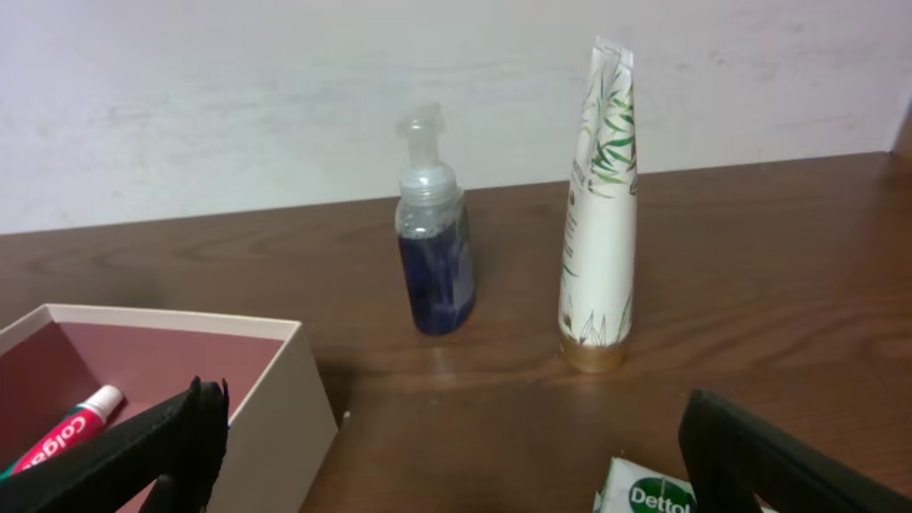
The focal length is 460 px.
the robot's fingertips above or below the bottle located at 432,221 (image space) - below
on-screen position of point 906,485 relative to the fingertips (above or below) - below
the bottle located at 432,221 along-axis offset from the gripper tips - 9 in
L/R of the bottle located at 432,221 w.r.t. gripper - left
